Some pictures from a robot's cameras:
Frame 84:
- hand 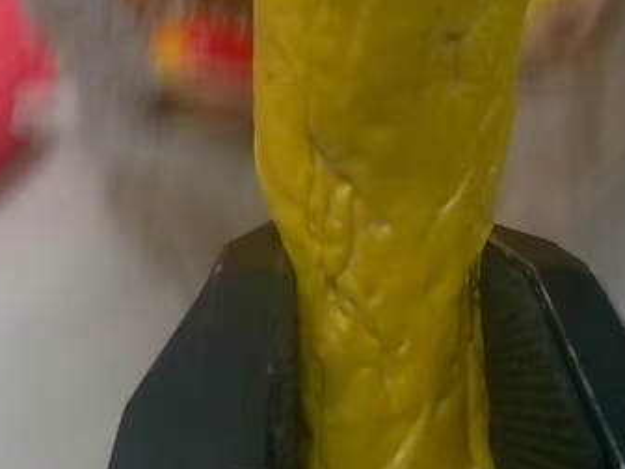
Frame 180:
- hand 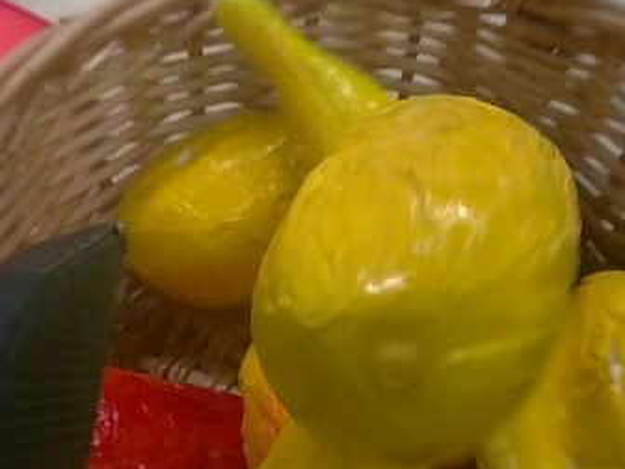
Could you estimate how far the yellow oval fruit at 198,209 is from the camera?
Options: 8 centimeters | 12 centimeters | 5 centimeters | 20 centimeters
20 centimeters
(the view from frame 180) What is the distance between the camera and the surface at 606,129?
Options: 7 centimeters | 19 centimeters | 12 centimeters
19 centimeters
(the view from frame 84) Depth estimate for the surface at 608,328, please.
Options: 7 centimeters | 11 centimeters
7 centimeters
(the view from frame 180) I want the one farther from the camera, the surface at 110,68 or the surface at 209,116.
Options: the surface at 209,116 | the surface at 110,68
the surface at 209,116
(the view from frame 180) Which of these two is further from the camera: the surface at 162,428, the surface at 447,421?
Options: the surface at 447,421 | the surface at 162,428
the surface at 162,428
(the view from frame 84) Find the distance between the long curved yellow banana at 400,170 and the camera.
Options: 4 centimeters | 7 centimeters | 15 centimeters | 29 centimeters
7 centimeters
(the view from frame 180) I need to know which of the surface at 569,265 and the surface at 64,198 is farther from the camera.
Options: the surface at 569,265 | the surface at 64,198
the surface at 64,198
